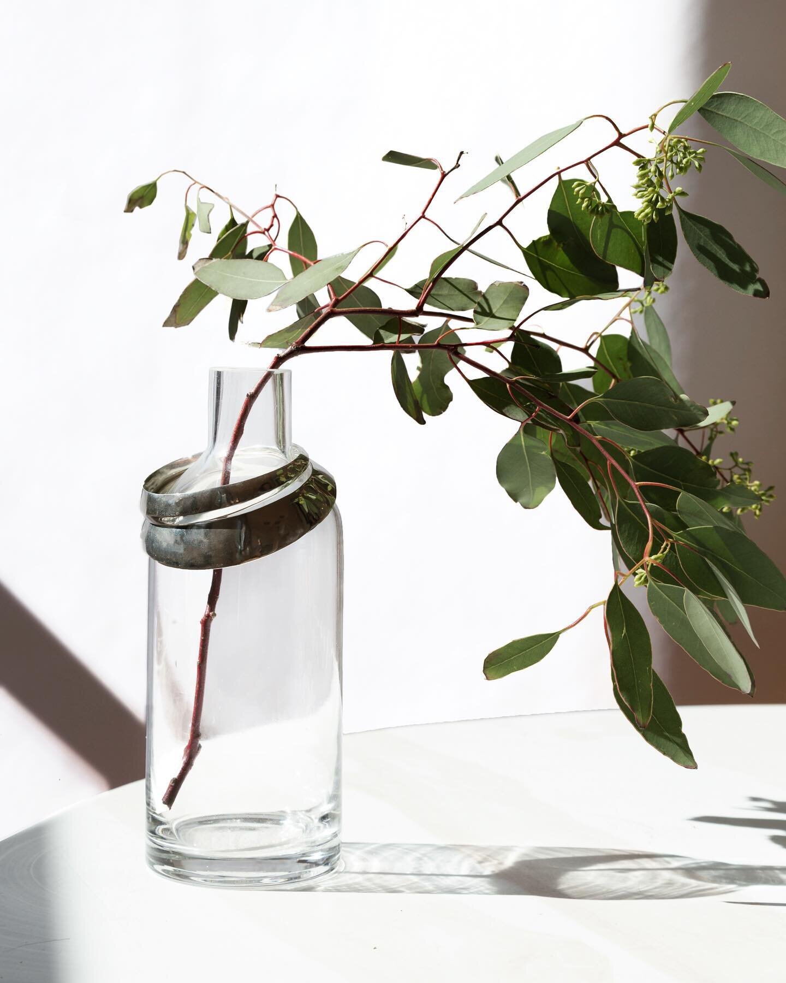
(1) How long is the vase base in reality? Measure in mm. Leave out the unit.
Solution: 97
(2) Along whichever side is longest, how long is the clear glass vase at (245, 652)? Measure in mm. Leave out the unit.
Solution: 258
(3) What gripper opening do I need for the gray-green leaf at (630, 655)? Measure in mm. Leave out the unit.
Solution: 20
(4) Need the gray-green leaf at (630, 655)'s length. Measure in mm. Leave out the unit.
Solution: 71
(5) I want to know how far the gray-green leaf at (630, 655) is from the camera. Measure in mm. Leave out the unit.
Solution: 811
